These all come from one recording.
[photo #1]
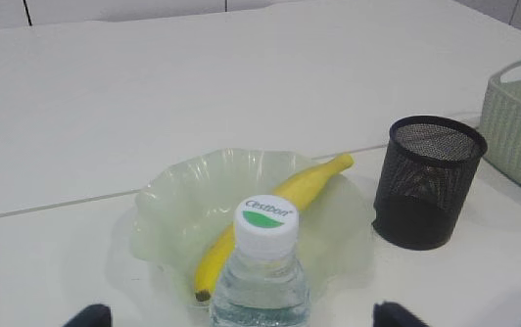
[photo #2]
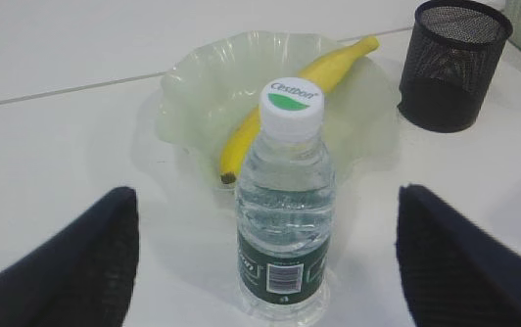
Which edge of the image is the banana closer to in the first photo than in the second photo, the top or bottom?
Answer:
bottom
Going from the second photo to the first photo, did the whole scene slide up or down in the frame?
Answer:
down
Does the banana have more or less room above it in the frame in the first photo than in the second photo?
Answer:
more
